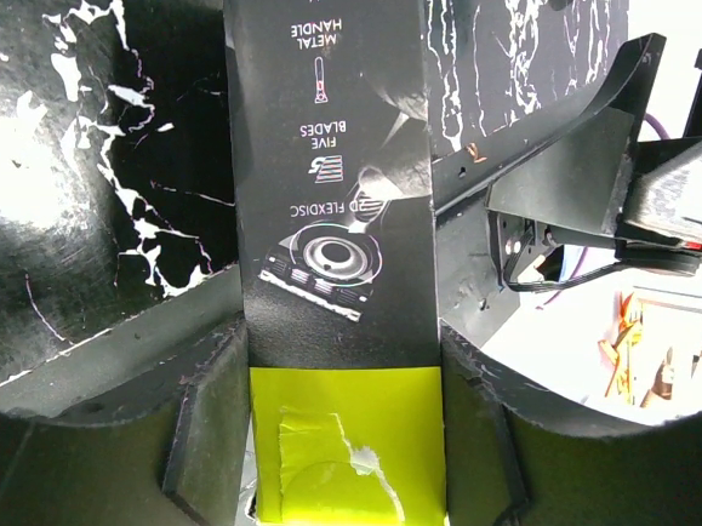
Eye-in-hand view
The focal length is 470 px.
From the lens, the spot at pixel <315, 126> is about 12.1 cm away.
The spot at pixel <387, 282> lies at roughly 12.2 cm from the camera.
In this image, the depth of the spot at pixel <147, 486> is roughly 6.5 cm.
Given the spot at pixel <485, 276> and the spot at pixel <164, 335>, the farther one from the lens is the spot at pixel <485, 276>.
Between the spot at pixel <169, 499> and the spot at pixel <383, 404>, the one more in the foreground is the spot at pixel <169, 499>.
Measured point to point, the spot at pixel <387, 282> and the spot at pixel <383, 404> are 3.1 cm apart.
